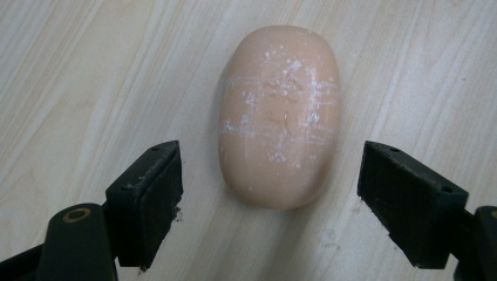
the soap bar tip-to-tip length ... 89 millimeters
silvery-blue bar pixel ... no silvery-blue bar in this image
